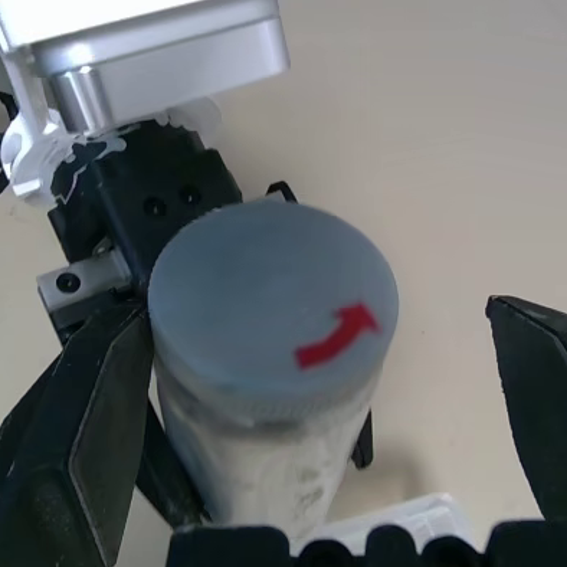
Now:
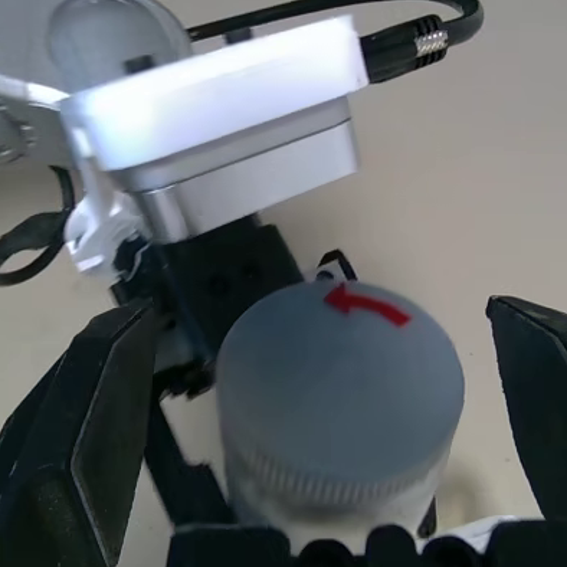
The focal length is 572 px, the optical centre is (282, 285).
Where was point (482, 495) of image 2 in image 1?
[424, 472]
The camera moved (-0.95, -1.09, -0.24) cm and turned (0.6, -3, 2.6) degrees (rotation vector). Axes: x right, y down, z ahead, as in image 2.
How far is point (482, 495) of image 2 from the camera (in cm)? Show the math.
In image 1: (424, 472)
Lens distortion: small
Without the rotation = (424, 472) rotated by (-0.6, 3, -2.6) degrees = (465, 474)
Parallax in y = 474 − 495 = -21 px
Pixels from centre = 474 − 285 = 189 px
Depth = (focal length × move down − pixels from centre × move ahead) ÷ parallax = (572 × (-1.09) − 189 × (-0.24)) ÷ (-21) = (-623.48 − (-45.36)) ÷ (-21) = -578.12 ÷ (-21) = 27.5 cm
